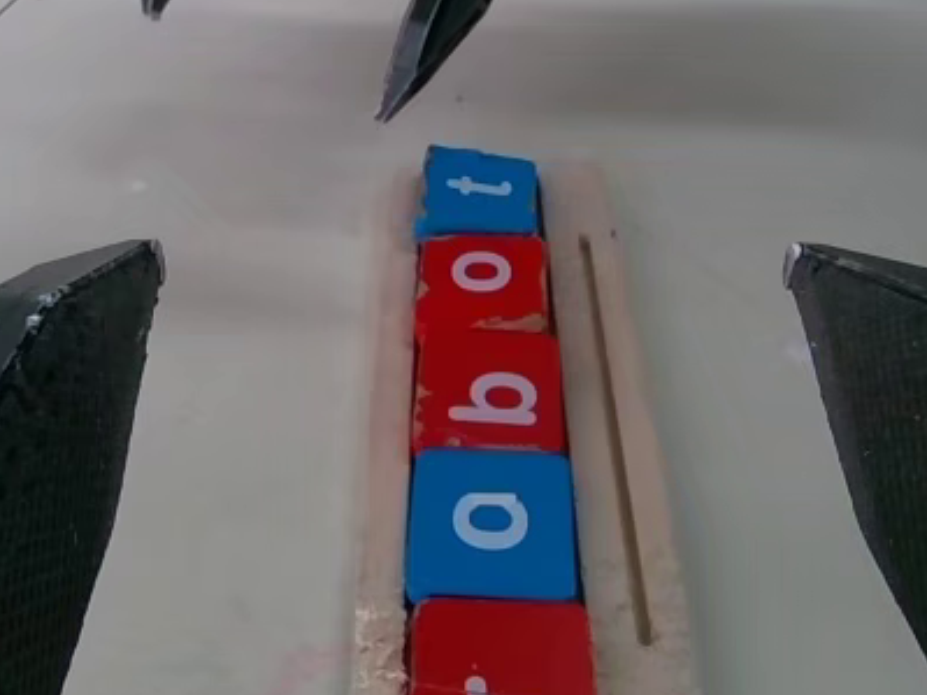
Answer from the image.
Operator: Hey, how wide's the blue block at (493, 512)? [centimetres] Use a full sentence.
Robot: The breadth of the blue block at (493, 512) is about 3.1 centimetres.
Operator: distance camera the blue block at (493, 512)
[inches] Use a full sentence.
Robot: Measured from the camera, the blue block at (493, 512) is 6.9 inches away.
